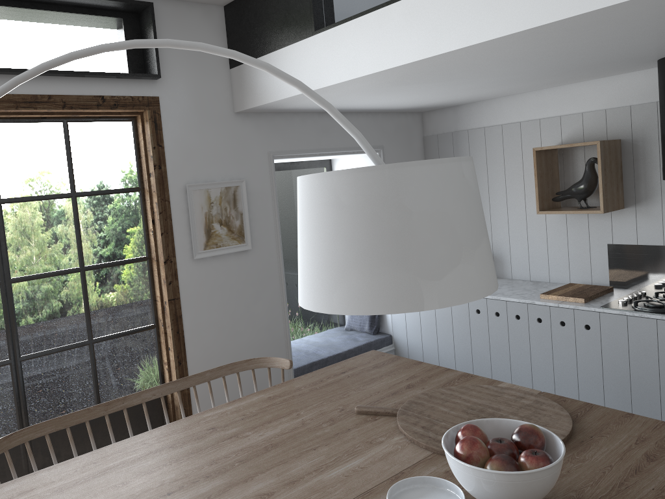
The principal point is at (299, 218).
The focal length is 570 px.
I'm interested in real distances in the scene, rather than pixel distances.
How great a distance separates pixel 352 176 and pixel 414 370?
175 centimetres

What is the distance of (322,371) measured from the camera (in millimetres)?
2744

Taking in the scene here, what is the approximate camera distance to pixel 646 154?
11.8ft

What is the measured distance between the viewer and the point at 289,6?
127 inches

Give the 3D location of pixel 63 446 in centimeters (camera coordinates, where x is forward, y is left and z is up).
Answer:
(328, 134, -130)

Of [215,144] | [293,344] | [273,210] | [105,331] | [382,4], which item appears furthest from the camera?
[293,344]

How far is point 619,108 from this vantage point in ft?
12.2

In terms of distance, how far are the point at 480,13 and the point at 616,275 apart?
94.4 inches

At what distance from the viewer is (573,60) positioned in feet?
9.76

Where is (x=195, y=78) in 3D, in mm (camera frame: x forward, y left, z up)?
(3632, 659, 889)

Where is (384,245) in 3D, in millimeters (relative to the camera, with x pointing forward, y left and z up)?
(1111, -165, -53)

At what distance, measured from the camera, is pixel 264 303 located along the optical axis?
395cm

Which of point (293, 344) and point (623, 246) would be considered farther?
point (293, 344)

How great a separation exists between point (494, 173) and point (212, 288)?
7.73ft

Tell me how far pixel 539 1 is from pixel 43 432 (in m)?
2.50

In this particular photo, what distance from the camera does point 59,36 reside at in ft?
10.6

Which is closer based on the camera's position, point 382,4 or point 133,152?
point 382,4

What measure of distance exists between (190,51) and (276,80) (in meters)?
0.63

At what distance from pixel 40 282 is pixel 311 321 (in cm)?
242

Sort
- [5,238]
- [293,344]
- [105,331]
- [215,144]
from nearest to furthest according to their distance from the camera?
[5,238] → [105,331] → [215,144] → [293,344]

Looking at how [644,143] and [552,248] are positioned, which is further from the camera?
[552,248]

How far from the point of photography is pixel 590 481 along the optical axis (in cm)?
162

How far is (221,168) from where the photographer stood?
3.75m
